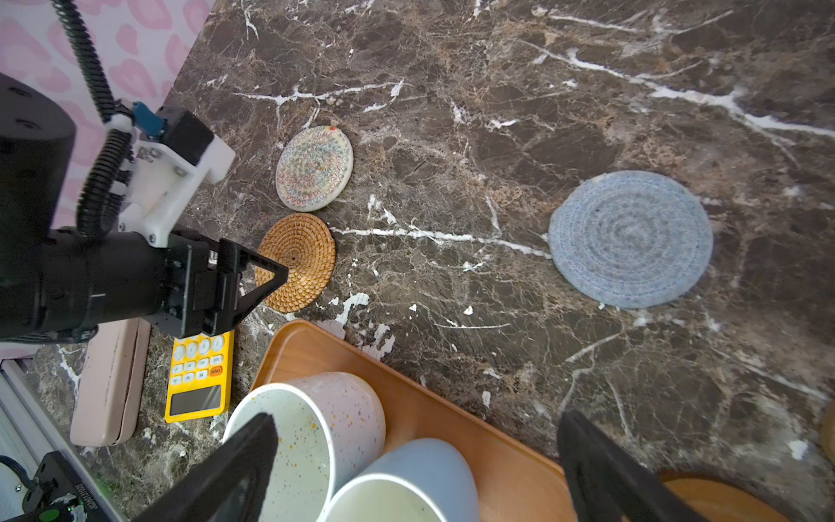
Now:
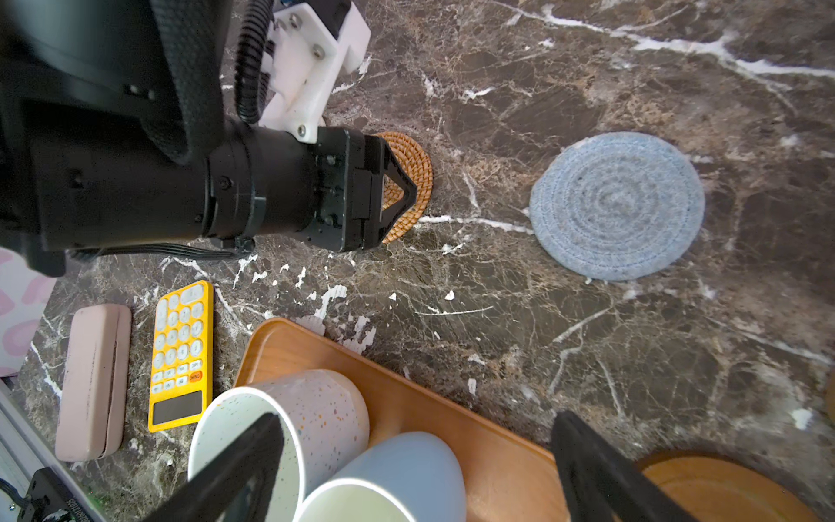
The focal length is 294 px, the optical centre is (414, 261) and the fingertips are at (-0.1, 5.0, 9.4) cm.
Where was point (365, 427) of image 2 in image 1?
[382, 431]
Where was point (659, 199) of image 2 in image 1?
[671, 235]
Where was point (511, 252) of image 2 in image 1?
[529, 274]
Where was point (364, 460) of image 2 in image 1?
[386, 460]
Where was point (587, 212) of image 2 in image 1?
[603, 242]
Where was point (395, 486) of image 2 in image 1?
[422, 484]
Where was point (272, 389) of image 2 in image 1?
[305, 387]
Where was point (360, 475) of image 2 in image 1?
[390, 472]
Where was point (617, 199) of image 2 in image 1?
[632, 232]
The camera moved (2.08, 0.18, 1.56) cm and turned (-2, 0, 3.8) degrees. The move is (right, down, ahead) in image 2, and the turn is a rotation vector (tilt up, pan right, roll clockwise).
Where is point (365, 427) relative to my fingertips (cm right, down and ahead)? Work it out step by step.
Same point in image 1: (382, 431)
Lens distortion: small
Without the rotation = (382, 431) rotated by (2, 0, -3.8) degrees = (393, 419)
Disparity in x = 393 - 365 = 28 px
Pixels from centre = 393 - 414 = -21 px
Depth = (focal length · move right - pixels from centre · move ahead) / disparity = (294 · 2.08 - (-21) · 1.56) / 28 = (611.52 - (-32.76)) / 28 = 644.28 / 28 = 23.0 cm
Right of the camera ≈ -3.9 cm
Down from the camera ≈ 12.2 cm
Offset = (right, down, depth) - fingertips = (-3.9, 12.2, 23.0) - (-0.1, 5.0, 9.4) = (-3.8, 7.2, 13.6) cm
Would the fingertips close on that exact spot? no
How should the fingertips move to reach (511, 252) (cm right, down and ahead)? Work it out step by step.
Same point in image 1: (529, 274)
Lens distortion: small
Without the rotation = (529, 274) rotated by (2, 0, -3.8) degrees = (529, 256)
Disparity in x = 529 - 511 = 18 px
Pixels from centre = 529 - 414 = 115 px
Depth = (focal length · move right - pixels from centre · move ahead) / disparity = (294 · 2.08 - 115 · 1.56) / 18 = (611.52 - 179.4) / 18 = 432.12 / 18 = 24.0 cm
Right of the camera = (x - centre x) · depth / focal length = (511 - 414) · 24.0 / 294 = 7.9 cm
Down from the camera = (y - centre y) · depth / focal length = (252 - 261) · 24.0 / 294 = -0.7 cm
Offset = (right, down, depth) - fingertips = (7.9, -0.7, 24.0) - (-0.1, 5.0, 9.4) = (8.0, -5.7, 14.6) cm
Would the fingertips close on that exact spot? no
